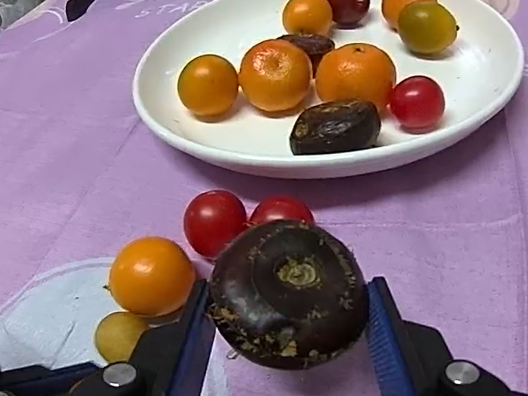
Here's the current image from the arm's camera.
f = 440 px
Query: For the quickest grab of the red cherry tomato at x=415, y=100, should the gripper parked at the right or left edge of the picture be used?
Result: right
Query: If the arm on the image's left takes whichever of the two is further left, which does it take, the orange fruit at x=276, y=68 or the red cherry tomato at x=415, y=100?
Result: the orange fruit
Query: A scan reads the image's pixels row by row starting from the bottom. Which does it reach first, the orange fruit at x=276, y=68 or the dark brown fruit at x=289, y=288?
Result: the dark brown fruit
